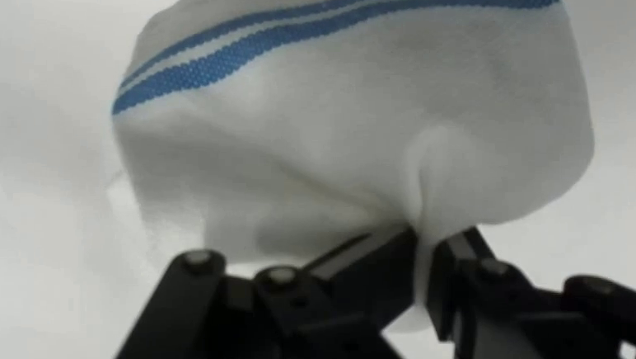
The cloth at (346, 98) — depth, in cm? 16.2 cm from the camera.
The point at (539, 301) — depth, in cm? 12.1 cm from the camera.
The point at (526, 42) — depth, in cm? 16.6 cm from the camera.
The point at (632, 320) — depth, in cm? 11.4 cm from the camera.
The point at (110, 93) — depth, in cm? 36.5 cm from the camera.
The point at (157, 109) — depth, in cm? 16.6 cm from the camera.
